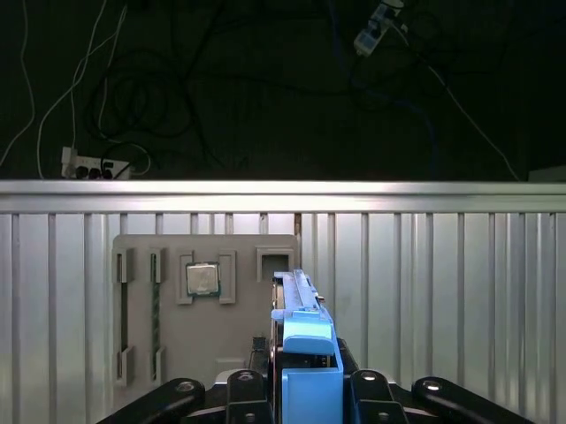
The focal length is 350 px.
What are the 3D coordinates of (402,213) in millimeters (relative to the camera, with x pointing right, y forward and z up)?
(143, 418, 4)

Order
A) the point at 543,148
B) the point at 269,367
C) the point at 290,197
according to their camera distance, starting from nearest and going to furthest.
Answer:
the point at 269,367 < the point at 290,197 < the point at 543,148

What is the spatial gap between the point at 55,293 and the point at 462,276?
1.569 feet

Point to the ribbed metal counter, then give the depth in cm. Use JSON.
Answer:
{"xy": [442, 291], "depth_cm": 42.1}

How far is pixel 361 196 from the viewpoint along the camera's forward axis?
413 mm

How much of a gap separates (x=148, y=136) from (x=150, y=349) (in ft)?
3.24

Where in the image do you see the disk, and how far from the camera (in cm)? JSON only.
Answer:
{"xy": [302, 306], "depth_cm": 14.7}

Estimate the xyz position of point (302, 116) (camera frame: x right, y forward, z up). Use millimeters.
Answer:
(67, 1236, 356)

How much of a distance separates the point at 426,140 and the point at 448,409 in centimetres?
130.4

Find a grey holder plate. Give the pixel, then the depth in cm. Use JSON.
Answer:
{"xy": [208, 353], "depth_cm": 39.3}

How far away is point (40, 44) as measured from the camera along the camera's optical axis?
1.19 m

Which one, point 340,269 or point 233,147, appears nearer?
point 340,269

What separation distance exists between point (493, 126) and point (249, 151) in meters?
0.90

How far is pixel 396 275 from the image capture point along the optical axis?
1.370 feet

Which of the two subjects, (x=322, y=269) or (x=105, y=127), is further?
(x=105, y=127)

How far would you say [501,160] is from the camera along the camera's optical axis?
4.216 feet

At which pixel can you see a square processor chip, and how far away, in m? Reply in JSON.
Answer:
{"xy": [202, 279], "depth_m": 0.381}

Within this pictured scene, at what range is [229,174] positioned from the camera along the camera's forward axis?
122.5 cm

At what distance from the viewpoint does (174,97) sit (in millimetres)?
1212

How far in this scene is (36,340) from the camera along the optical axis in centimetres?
39.1

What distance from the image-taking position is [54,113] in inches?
47.00
